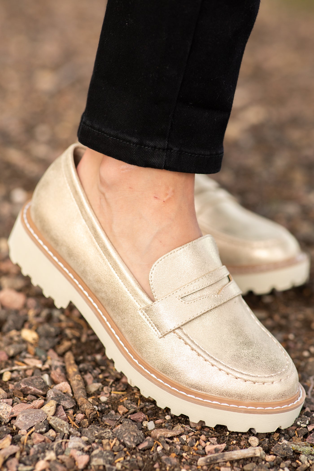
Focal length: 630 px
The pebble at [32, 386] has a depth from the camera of 46.2 cm.
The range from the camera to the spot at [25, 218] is 53.4 cm.
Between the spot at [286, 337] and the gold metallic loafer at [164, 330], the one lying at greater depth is the spot at [286, 337].
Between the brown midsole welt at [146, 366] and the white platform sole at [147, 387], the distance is 1.6 cm.
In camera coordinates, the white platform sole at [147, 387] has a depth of 45.6 cm.
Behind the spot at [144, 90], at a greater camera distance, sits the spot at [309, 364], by 9.8 cm.
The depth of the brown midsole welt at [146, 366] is 45.5 cm.
